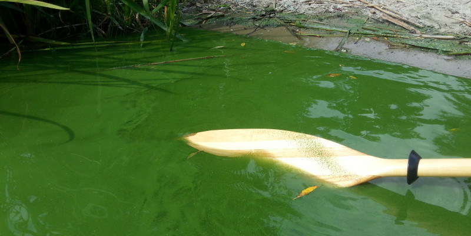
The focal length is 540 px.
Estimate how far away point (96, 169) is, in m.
1.064
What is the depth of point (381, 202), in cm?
100.5
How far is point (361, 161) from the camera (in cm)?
106.2
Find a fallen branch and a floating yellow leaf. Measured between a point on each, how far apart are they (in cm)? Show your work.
Fallen branch: at (168, 62), depth ≈ 153.7 cm
Floating yellow leaf: at (307, 191), depth ≈ 102.2 cm
Gap across the image ≈ 43.9 cm
Depth gap = 153.7 - 102.2 = 51.5 cm
Distance = √(gap across the image² + depth gap²) = √(43.9² + 51.5²) = 67.7 cm
